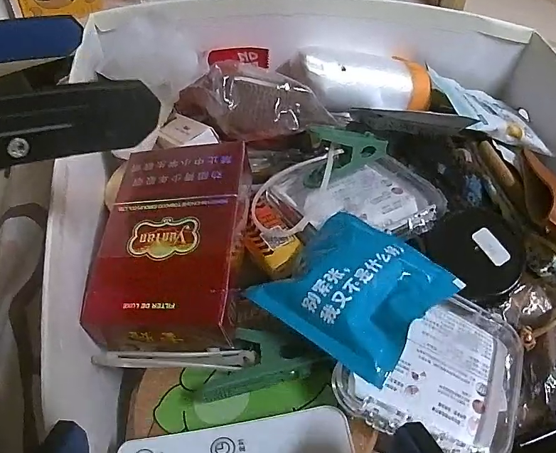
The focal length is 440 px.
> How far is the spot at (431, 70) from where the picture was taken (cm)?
27.9 cm or so.
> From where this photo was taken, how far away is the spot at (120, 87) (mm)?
Somewhere near 100 mm.
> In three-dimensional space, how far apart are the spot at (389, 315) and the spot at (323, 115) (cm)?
The distance is about 11.5 cm.
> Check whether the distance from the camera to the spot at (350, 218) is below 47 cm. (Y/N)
Y
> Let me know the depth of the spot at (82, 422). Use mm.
Around 123 mm.
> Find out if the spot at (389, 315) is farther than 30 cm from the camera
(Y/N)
N
